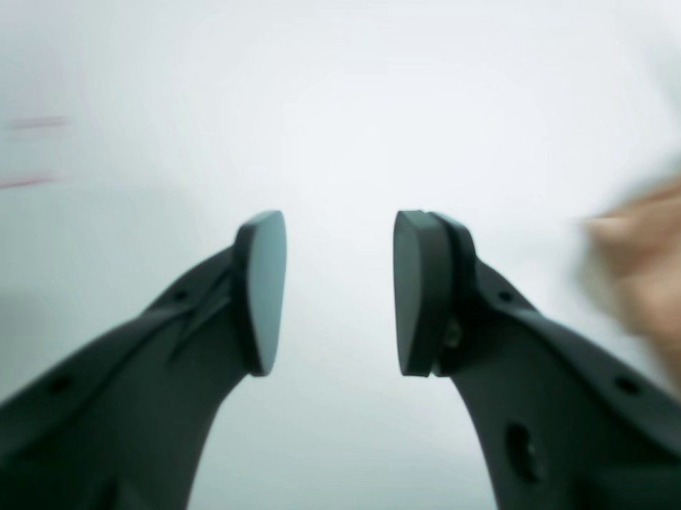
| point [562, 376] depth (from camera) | 6 centimeters |
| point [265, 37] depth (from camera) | 28 centimeters |
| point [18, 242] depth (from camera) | 25 centimeters |
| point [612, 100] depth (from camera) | 28 centimeters |
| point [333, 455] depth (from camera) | 23 centimeters |
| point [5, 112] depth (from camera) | 26 centimeters |
